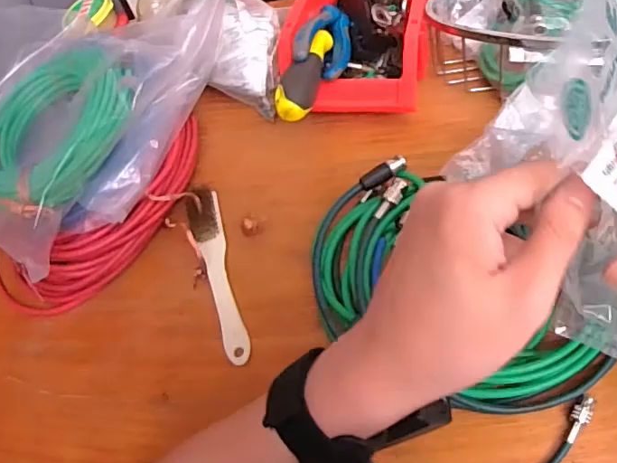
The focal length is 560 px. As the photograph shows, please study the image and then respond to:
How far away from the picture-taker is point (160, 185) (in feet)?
1.54

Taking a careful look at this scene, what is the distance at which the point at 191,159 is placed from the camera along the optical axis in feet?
1.68

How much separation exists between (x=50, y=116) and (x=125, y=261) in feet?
0.47

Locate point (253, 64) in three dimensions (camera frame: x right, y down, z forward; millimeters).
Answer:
(-58, -157, 521)

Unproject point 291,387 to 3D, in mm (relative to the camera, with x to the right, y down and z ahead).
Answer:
(-10, 70, 246)

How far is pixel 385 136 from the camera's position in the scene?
48.8 cm

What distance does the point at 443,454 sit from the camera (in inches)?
13.55

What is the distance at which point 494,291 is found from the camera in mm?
198

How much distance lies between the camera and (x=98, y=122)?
1.411 feet

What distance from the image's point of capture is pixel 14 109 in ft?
1.58

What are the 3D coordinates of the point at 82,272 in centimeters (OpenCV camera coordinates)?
(-20.7, 3.9, 47.1)

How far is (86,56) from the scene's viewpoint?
47.8cm

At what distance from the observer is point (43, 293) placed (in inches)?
18.96
